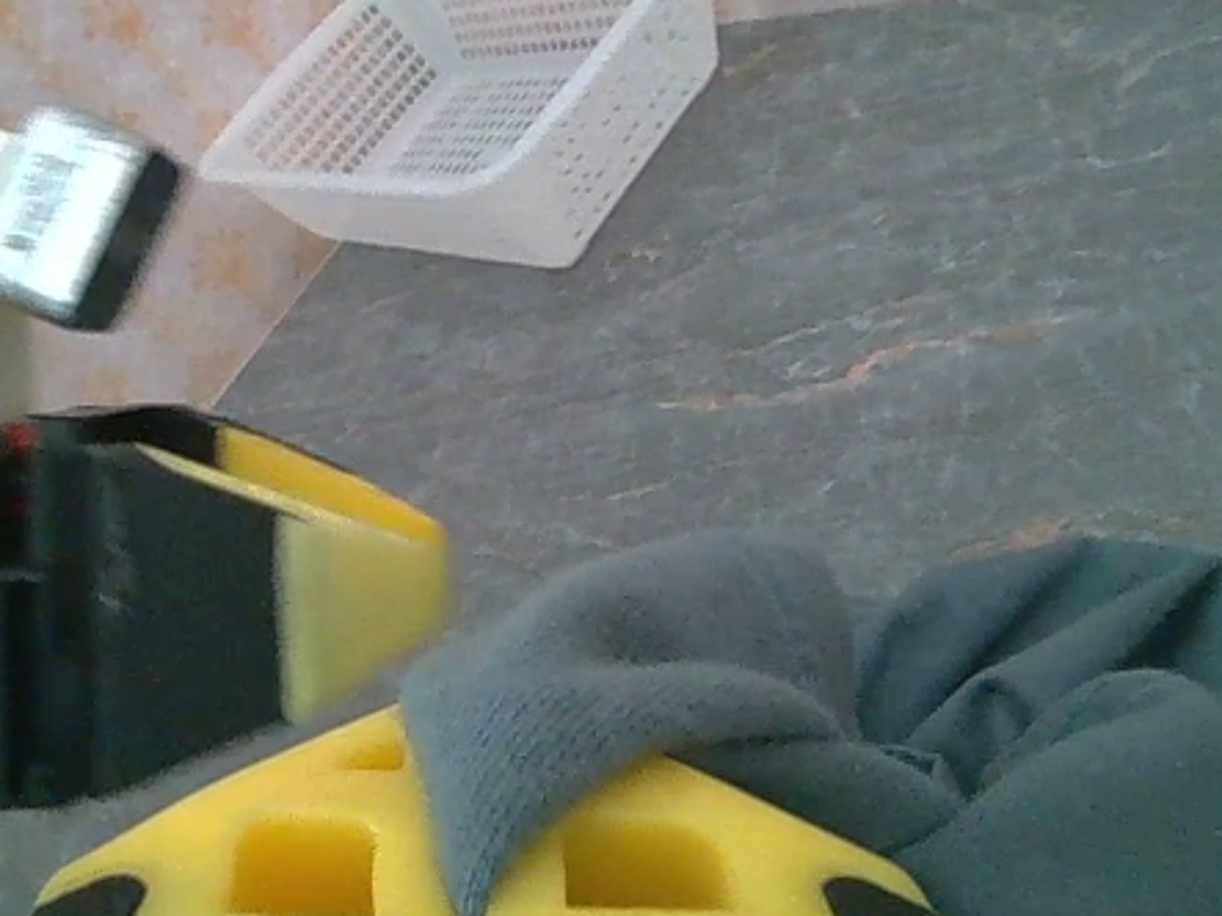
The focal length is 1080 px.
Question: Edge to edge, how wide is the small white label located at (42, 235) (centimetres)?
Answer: 2.3 centimetres.

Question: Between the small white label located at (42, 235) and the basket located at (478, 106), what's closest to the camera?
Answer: The small white label.

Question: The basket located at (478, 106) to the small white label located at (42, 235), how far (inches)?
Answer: 25.8 inches.

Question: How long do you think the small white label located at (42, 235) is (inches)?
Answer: 1.5 inches.

